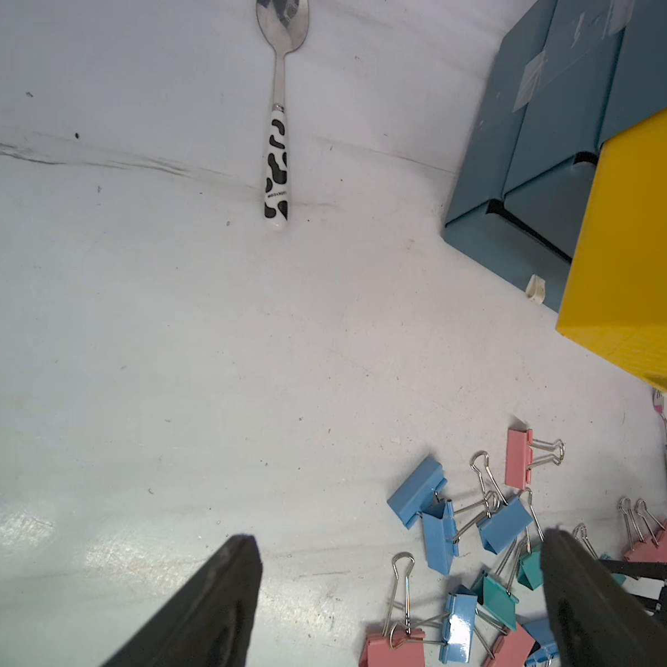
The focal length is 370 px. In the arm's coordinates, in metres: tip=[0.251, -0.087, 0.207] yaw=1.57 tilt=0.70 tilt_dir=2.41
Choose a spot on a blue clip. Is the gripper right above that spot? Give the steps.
Blue clip: pixel (424, 482)
Spot straight below the gripper: (254, 421)
Error right in the picture ≈ 0.129 m
Error up in the picture ≈ -0.054 m
Picture right, in the arm's axes = (cos(yaw), sin(yaw)) = (cos(1.57), sin(1.57)) = (0.001, 1.000)
Picture up, in the arm's axes = (-sin(yaw), cos(yaw)) = (-1.000, 0.001)
Move = error right × picture right + error up × picture up = 0.129 × (0.001, 1.000) + (-0.054) × (-1.000, 0.001) = (0.054, 0.129) m
New position = tip + move = (0.251, -0.087) + (0.054, 0.129) = (0.305, 0.042) m
Distance to move = √(0.054² + 0.129²) = 0.140 m
Lined up (within 0.02 m)? 0.140 ≥ 0.02, so no
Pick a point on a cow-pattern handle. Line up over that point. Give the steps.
Cow-pattern handle: pixel (276, 198)
Spot straight below the gripper: (254, 421)
Error right in the picture ≈ 0.012 m
Error up in the picture ≈ 0.147 m
Picture right, in the arm's axes = (cos(yaw), sin(yaw)) = (cos(1.57), sin(1.57)) = (0.001, 1.000)
Picture up, in the arm's axes = (-sin(yaw), cos(yaw)) = (-1.000, 0.001)
Move = error right × picture right + error up × picture up = 0.012 × (0.001, 1.000) + 0.147 × (-1.000, 0.001) = (-0.147, 0.012) m
New position = tip + move = (0.251, -0.087) + (-0.147, 0.012) = (0.104, -0.075) m
Distance to move = √((-0.147)² + 0.012²) = 0.147 m
Lined up before the move (within 0.02 m)? 0.147 ≥ 0.02, so no
